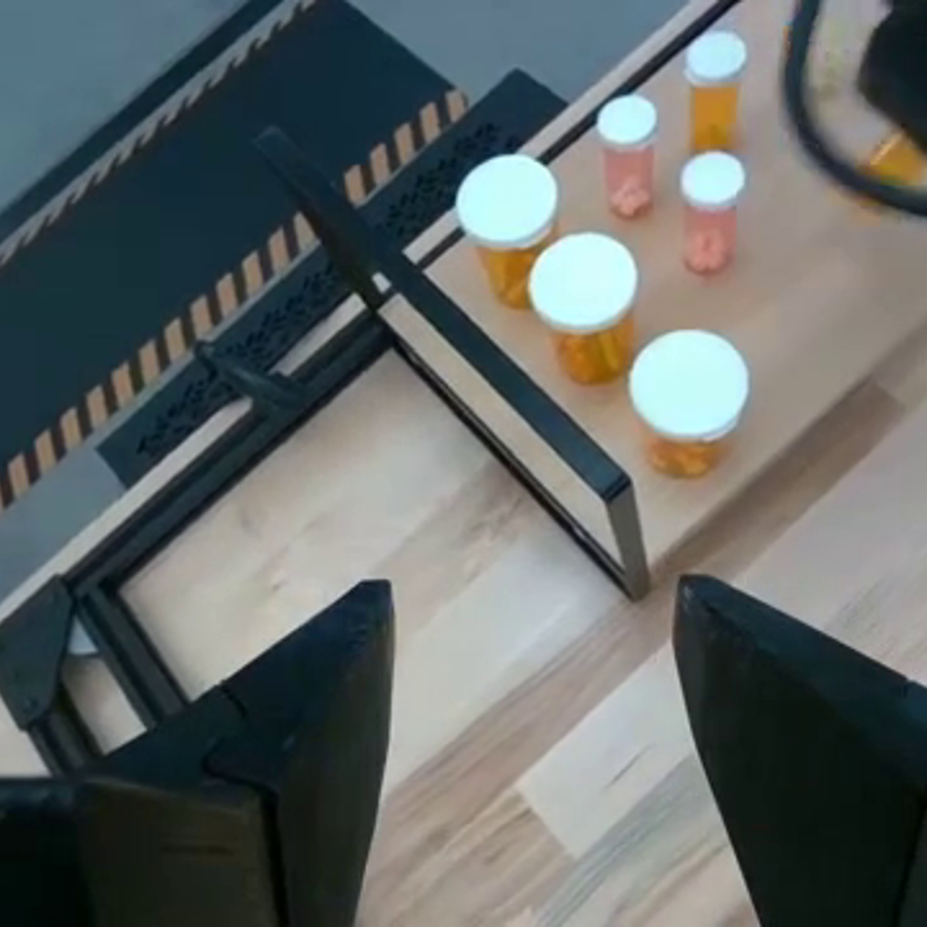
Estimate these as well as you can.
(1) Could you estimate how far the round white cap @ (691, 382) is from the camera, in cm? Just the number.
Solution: 32.6
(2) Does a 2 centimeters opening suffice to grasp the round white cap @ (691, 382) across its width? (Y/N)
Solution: N
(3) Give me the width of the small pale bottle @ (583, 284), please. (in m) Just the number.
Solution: 0.040
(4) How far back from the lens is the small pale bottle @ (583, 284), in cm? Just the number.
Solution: 35.0
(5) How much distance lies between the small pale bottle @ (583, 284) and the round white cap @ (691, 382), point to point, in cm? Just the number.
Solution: 6.3
